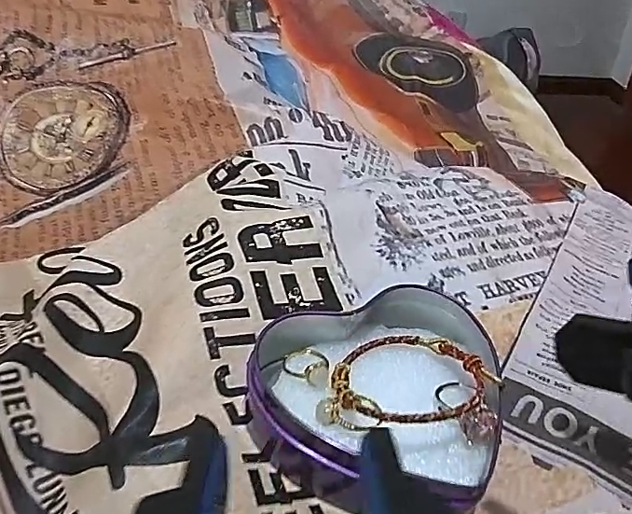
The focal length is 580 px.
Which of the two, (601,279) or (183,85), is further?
(183,85)

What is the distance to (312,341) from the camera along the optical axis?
0.229m

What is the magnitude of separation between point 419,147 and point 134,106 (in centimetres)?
28.7

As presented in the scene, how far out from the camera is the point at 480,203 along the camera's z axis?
1.137 feet

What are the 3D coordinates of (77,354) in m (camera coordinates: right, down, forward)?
(-0.116, 0.047, 0.260)

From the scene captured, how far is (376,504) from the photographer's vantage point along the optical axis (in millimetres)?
90

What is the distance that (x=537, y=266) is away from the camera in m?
0.312

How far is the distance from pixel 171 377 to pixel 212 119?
0.298 metres

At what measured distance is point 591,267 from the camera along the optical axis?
31.7 centimetres

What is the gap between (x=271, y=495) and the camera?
0.194 metres

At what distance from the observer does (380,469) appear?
100 millimetres

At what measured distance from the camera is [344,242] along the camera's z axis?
30.5 cm

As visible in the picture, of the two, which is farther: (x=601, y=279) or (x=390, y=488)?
(x=601, y=279)

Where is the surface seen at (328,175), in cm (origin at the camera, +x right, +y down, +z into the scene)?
(1.0, -6.1, 42.6)

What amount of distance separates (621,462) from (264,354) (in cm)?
16.1

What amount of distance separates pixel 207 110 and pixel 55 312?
0.262m

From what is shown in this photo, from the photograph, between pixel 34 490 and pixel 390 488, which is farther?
pixel 34 490

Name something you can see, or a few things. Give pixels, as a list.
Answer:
- newspaper-print bedspread [128,223]
